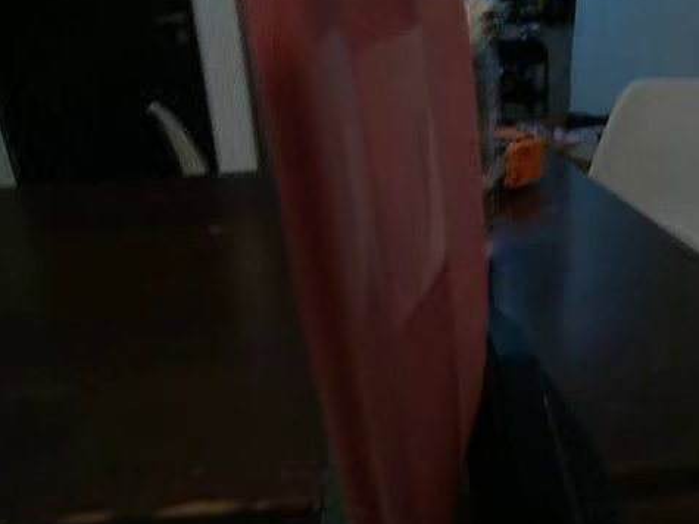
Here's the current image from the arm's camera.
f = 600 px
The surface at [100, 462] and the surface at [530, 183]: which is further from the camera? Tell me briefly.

It's the surface at [530, 183].

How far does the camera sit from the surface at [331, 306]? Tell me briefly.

Approximately 2.4 inches.

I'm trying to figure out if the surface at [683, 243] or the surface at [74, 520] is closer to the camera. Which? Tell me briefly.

It's the surface at [74, 520].

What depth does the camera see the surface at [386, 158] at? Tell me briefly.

It's about 2.6 inches away.

